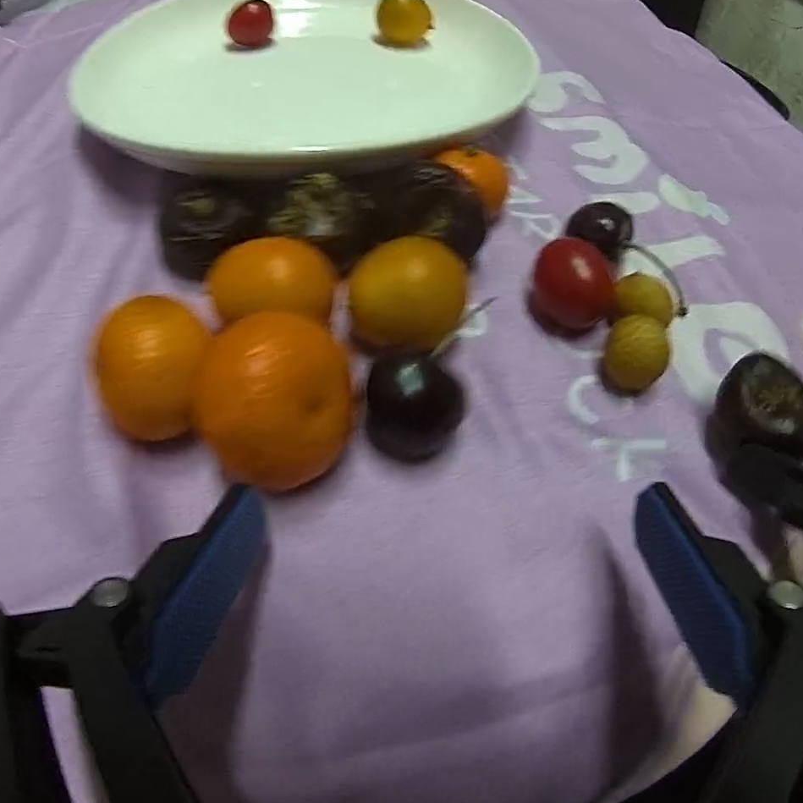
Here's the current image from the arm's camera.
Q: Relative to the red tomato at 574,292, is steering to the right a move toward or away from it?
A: Toward.
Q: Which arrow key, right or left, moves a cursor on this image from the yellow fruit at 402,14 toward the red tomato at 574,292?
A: Right.
